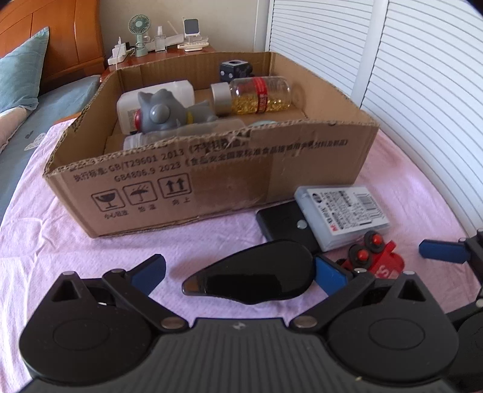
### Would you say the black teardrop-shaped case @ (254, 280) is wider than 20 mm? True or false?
true

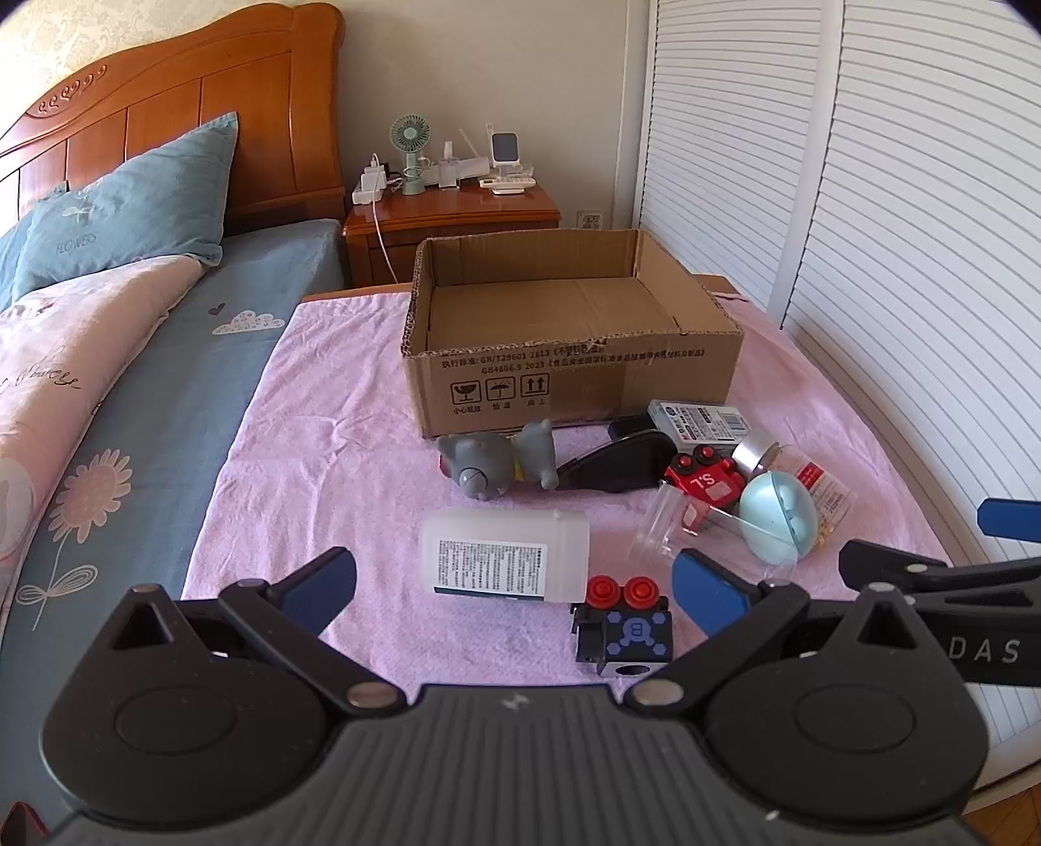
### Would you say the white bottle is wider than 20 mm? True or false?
true

